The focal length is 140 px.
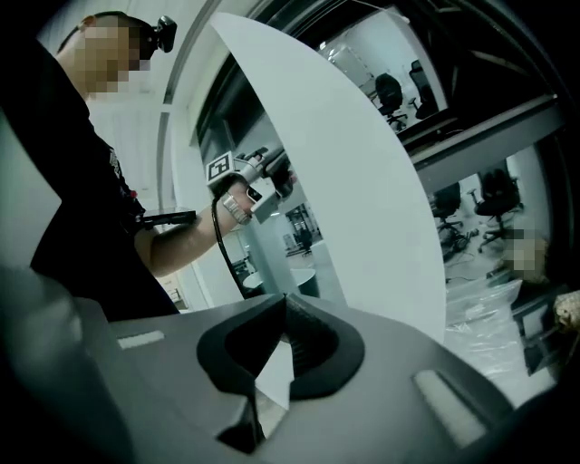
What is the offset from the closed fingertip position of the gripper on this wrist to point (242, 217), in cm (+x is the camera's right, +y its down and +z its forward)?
(-8.4, -7.3, 14.3)

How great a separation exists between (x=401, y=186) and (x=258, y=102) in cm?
122.5

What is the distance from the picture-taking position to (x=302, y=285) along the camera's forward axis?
4.558 feet

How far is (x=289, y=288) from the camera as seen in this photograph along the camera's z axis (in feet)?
3.258

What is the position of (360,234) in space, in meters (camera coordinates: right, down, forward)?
(0.059, 0.005, 0.109)

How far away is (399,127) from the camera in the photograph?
6.746ft

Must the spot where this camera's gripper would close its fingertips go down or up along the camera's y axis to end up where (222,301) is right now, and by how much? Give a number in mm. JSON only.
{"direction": "down", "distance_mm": 349}

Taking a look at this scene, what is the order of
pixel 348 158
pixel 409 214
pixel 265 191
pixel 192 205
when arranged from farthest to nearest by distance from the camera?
pixel 192 205, pixel 265 191, pixel 348 158, pixel 409 214

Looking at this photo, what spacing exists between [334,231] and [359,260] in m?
0.034

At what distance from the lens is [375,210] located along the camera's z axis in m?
0.097

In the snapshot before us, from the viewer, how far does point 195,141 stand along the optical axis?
81.8 centimetres

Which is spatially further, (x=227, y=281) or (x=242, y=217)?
(x=227, y=281)

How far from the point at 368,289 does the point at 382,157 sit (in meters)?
0.114

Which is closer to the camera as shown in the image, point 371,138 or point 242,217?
point 371,138

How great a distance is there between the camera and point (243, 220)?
25.2 centimetres

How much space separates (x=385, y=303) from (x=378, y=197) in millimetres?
95

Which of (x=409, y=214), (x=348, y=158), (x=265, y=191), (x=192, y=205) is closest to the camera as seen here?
(x=409, y=214)

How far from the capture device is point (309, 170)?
0.125m

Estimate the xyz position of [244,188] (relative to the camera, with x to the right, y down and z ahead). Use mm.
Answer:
(-86, -74, 242)

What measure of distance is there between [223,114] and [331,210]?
5.372 feet

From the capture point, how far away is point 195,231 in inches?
9.28

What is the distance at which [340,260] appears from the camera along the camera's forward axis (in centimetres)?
12.4

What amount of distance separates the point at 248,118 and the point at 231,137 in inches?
11.08

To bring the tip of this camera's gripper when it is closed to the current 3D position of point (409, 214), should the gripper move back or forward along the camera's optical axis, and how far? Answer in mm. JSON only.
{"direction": "back", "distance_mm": 26}

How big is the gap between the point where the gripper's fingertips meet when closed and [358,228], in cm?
8.3

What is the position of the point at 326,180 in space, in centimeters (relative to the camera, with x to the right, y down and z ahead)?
(3.3, -4.3, 11.7)

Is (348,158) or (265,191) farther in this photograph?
(265,191)
